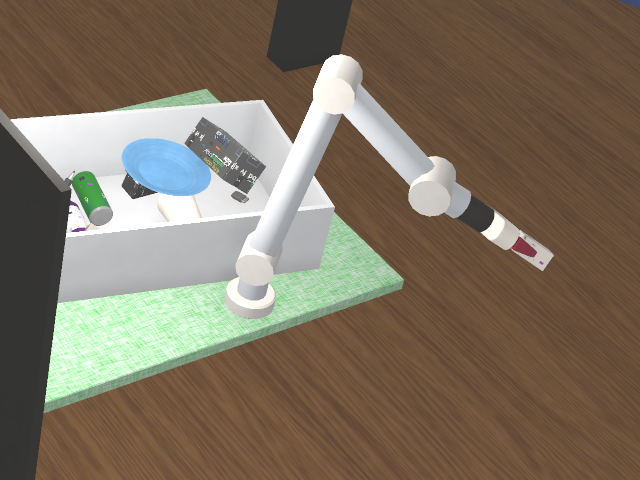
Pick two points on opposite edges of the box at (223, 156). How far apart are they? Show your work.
True size ≈ 7.7 cm
Edges: (212, 169), (236, 142)
Size in the image = √((236 − 212)² + (169 − 142)²) = 36 px
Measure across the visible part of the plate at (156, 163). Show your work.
True size ≈ 19.2 cm
Edges: (123, 153), (209, 181)
Size in the image = √((209 − 123)² + (181 − 153)²) = 90 px
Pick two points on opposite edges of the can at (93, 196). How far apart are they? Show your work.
True size ≈ 5.1 cm
Edges: (81, 203), (102, 193)
Size in the image = √((102 − 81)² + (203 − 193)²) = 23 px
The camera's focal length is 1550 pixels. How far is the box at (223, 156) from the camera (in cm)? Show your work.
Depth = focal length × true size / size in the image = 1550 × 7.7 / 36 = 331.5 cm
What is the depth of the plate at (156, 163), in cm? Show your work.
Depth = focal length × true size / size in the image = 1550 × 19.2 / 90 = 330.7 cm
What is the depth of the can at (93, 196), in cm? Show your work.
Depth = focal length × true size / size in the image = 1550 × 5.1 / 23 = 343.7 cm
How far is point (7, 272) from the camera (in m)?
2.805
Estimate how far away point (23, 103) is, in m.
5.151
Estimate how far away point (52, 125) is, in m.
3.311
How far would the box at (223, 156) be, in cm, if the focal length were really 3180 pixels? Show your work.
Depth = focal length × true size / size in the image = 3180 × 7.7 / 36 = 680.2 cm
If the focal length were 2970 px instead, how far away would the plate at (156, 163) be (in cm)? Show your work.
Depth = focal length × true size / size in the image = 2970 × 19.2 / 90 = 633.6 cm
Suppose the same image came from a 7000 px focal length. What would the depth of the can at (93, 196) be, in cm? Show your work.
Depth = focal length × true size / size in the image = 7000 × 5.1 / 23 = 1552.2 cm
